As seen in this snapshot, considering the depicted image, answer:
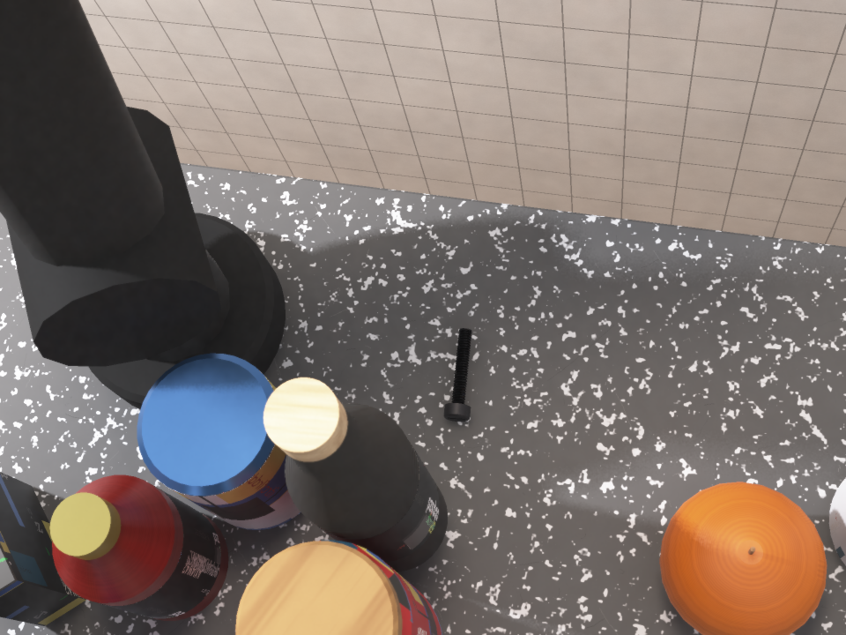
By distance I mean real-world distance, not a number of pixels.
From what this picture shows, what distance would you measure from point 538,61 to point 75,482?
0.418 metres

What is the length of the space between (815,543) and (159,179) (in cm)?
37.0

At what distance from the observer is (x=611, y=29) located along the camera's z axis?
77.8 cm

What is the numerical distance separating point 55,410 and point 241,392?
7.42 inches

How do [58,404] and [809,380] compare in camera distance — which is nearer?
[809,380]

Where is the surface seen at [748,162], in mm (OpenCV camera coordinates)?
(249, -118, 910)

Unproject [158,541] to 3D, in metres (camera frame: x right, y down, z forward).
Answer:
(-0.131, 0.111, 0.590)

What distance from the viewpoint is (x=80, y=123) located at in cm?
47.0

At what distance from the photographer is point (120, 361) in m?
0.630

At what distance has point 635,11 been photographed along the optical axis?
0.754 metres

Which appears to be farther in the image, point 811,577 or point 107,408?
point 107,408

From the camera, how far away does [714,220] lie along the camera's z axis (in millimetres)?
1018

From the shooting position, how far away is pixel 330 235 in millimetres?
744

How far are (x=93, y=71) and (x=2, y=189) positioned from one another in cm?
6.7

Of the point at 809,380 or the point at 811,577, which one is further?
the point at 809,380

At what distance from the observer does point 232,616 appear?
0.673 m

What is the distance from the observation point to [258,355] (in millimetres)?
694
